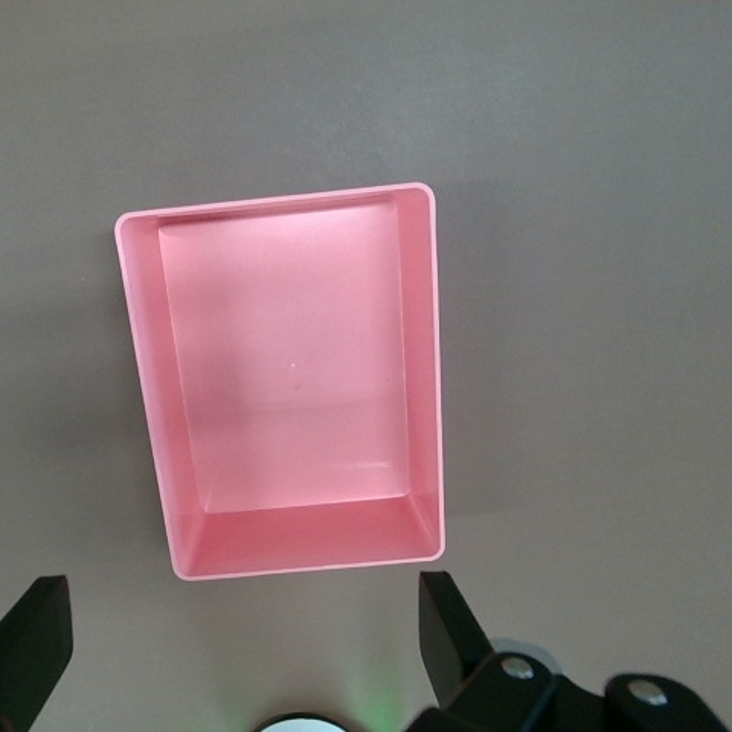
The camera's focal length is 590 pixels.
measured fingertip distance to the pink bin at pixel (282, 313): 40.9 cm.
